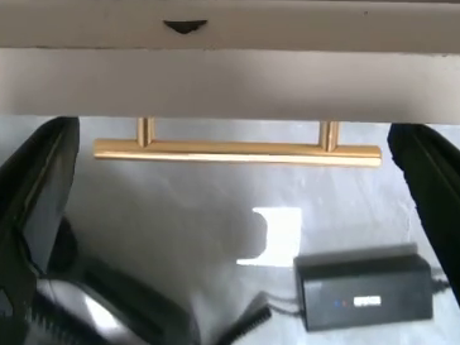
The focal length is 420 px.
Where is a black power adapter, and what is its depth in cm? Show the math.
Location: (359, 288)
Opposite edges: (367, 248), (375, 324)
Size in pixels = √((375 − 367)² + (324 − 248)²) = 76 px
Physical size ≈ 12.6 cm
Distance = focal length × physical size ÷ size in pixels = 420 × 12.6 ÷ 76 = 69.6 cm
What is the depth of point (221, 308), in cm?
71.5
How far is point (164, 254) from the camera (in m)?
0.694
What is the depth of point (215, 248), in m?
0.687
